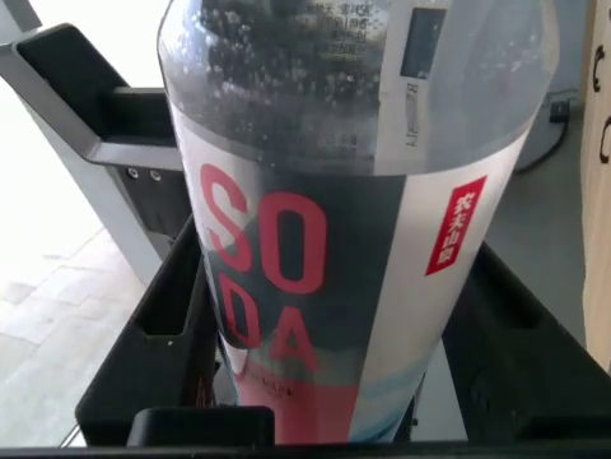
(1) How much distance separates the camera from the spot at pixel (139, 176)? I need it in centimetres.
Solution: The spot at pixel (139, 176) sits 25.9 centimeters from the camera.
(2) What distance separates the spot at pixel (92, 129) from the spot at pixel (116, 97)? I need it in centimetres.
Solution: The 3D distance between the spot at pixel (92, 129) and the spot at pixel (116, 97) comes to 2.6 centimeters.
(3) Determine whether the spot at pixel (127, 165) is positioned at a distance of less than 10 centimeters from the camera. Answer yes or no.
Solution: No
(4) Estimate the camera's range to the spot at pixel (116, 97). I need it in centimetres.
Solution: The spot at pixel (116, 97) appears at a camera distance of 25.8 centimeters.
